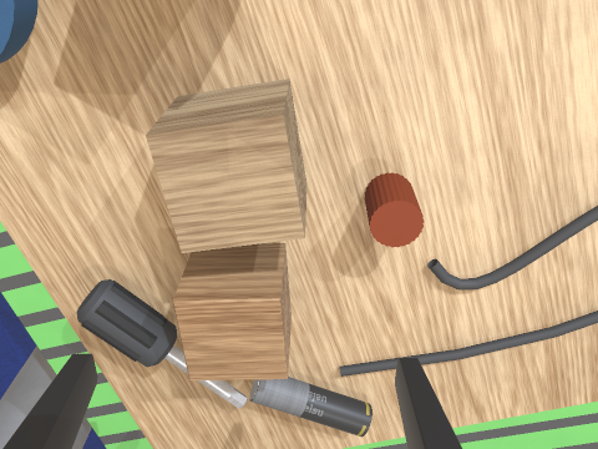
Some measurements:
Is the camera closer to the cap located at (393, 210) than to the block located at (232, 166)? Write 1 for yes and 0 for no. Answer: 0
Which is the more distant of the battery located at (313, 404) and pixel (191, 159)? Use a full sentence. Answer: Depth comparison of the battery located at (313, 404) and pixel (191, 159): the farther is the battery located at (313, 404).
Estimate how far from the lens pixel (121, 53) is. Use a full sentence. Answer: The depth of pixel (121, 53) is 21.4 cm.
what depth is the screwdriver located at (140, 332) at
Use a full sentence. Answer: Looking through the camera, the screwdriver located at (140, 332) is about 25.4 cm away.
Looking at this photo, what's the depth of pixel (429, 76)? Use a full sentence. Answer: Pixel (429, 76) appears at a camera distance of 21.6 cm.
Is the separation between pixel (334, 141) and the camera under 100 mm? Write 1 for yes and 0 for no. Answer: 0
